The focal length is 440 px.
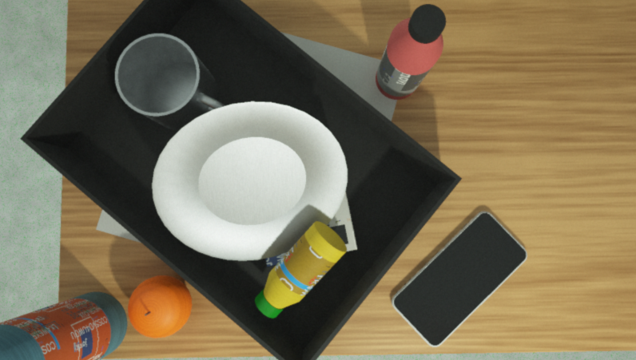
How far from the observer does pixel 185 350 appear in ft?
1.679

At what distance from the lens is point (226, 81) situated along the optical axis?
53.1 centimetres

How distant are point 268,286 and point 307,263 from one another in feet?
0.175

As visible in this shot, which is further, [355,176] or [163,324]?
[355,176]

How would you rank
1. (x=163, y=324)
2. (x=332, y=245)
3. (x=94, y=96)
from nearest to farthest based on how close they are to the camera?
(x=332, y=245) < (x=163, y=324) < (x=94, y=96)

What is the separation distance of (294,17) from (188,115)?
185 millimetres

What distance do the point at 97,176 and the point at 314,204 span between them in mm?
269

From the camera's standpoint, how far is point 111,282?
0.519m

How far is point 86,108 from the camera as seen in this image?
506mm

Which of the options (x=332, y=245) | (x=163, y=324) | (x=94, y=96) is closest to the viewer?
(x=332, y=245)

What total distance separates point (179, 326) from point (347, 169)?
0.841 feet

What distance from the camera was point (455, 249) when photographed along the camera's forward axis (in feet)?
1.665

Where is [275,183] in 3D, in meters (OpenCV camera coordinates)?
(-0.042, 0.004, 0.431)

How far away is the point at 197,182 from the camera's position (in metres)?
0.410

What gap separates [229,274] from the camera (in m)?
0.514

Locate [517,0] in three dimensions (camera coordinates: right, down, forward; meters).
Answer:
(0.248, -0.224, 0.537)

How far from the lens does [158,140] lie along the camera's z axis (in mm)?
527

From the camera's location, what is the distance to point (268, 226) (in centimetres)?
45.7

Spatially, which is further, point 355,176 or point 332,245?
point 355,176

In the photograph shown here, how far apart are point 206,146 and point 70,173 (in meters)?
0.179

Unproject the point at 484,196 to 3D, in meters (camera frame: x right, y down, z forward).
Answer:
(0.200, 0.020, 0.520)

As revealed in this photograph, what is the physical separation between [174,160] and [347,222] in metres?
0.192
